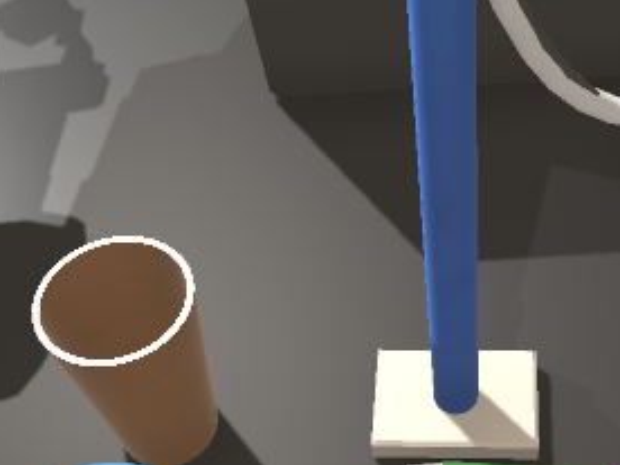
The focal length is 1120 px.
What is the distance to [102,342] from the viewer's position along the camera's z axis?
1.808ft

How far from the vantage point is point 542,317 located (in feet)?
1.949

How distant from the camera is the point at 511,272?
616 millimetres

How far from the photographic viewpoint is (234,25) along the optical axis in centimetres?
77.8

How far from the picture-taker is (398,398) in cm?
55.5
